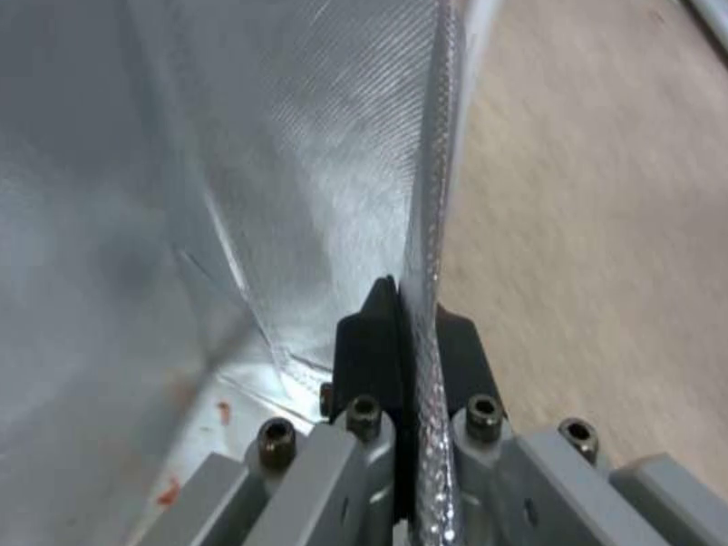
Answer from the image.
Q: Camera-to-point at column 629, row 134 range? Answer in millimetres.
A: 659
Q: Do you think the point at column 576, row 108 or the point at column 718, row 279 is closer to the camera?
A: point at column 718, row 279
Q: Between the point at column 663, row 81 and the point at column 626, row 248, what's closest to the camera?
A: point at column 626, row 248
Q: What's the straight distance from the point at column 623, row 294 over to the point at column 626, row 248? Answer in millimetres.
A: 60
